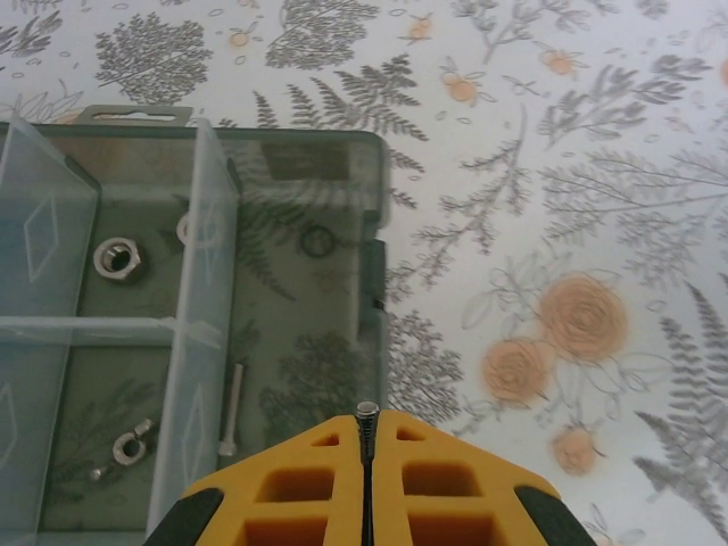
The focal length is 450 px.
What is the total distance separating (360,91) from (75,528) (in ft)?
0.753

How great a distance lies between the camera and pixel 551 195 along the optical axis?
0.219 m

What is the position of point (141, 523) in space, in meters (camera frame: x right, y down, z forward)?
(-0.084, 0.097, 0.171)

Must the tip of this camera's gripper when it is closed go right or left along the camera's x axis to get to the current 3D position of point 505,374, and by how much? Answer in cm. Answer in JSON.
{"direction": "right", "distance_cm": 6.2}

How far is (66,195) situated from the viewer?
183 mm

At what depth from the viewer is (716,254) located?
0.214 m

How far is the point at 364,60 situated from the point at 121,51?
0.128 metres

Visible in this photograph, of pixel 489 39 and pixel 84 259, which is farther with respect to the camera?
pixel 489 39

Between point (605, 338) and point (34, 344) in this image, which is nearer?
point (34, 344)

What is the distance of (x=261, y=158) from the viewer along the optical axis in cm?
18.3

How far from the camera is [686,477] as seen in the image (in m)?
0.185

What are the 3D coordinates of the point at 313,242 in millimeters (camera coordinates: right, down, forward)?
(-21, -14, 206)

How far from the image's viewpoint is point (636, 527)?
7.04 inches

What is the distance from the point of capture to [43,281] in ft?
0.556

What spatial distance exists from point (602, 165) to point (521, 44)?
0.081 m

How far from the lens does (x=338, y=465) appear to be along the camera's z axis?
6.9 cm

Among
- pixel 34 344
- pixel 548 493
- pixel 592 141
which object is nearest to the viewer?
pixel 548 493

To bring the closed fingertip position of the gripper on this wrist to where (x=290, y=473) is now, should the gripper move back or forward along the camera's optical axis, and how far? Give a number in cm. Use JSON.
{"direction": "back", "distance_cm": 2.3}

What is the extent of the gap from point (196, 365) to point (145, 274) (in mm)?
70

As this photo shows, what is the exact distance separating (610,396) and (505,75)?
0.169 m

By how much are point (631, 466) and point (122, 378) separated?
0.216 meters

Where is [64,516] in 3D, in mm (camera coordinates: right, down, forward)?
(-114, 94, 171)

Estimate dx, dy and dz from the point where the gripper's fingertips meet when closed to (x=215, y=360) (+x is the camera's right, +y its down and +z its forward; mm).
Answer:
(-58, -1, 80)

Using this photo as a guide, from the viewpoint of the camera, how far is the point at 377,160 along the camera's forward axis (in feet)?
0.553

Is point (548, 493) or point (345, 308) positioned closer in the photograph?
point (548, 493)

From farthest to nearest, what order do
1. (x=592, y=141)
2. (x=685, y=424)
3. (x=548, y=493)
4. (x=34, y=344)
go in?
(x=592, y=141) > (x=685, y=424) > (x=34, y=344) > (x=548, y=493)

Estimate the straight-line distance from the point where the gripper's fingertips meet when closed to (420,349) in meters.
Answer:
0.105
